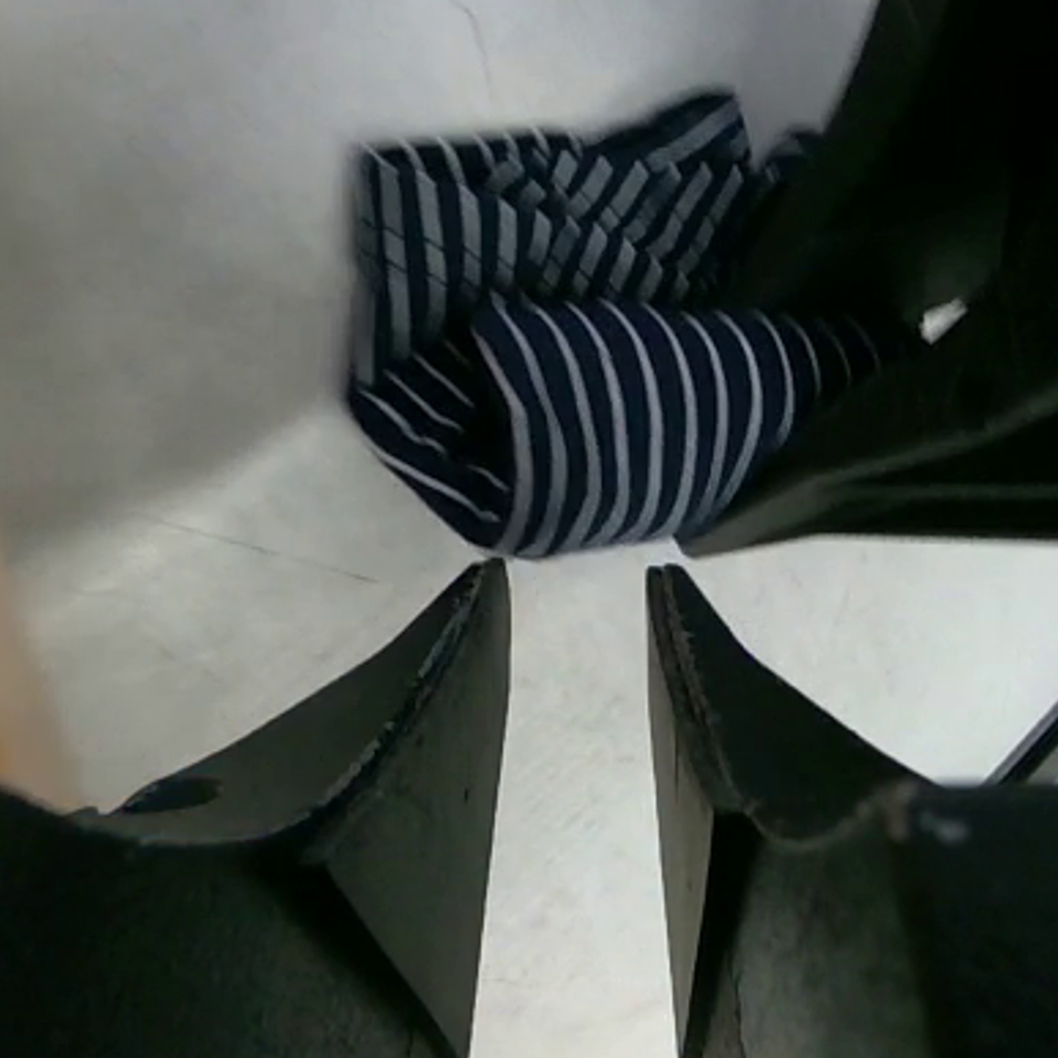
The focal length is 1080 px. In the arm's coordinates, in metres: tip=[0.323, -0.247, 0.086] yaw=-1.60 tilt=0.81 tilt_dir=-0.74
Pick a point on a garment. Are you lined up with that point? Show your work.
Garment: pixel (553, 378)
Spot straight below the gripper: (478, 513)
Gap right in the picture ≈ 0.011 m
Gap up in the picture ≈ 0.022 m
Picture right, in the arm's axes = (cos(yaw), sin(yaw)) = (cos(-1.60), sin(-1.60)) = (-0.029, -1.000)
Picture up, in the arm's axes = (-sin(yaw), cos(yaw)) = (1.000, -0.029)
Move = gap right × picture right + gap up × picture up = 0.011 × (-0.029, -1.000) + 0.022 × (1.000, -0.029) = (0.022, -0.012) m
Target = tip + move = (0.323, -0.247) + (0.022, -0.012) = (0.345, -0.259) m
Length of the move = √(0.022² + (-0.012)²) = 0.025 m
Lined up (within 0.02 m)? 0.025 ≥ 0.02, so no
